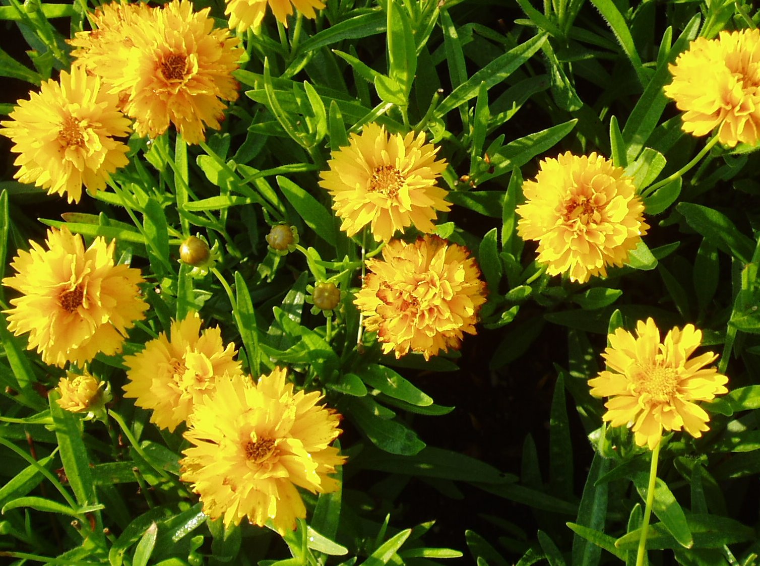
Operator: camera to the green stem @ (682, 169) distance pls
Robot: 38.3cm
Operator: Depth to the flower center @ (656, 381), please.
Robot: 35.3cm
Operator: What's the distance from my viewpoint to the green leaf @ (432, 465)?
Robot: 43.5cm
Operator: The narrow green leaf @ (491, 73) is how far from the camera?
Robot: 42.0cm
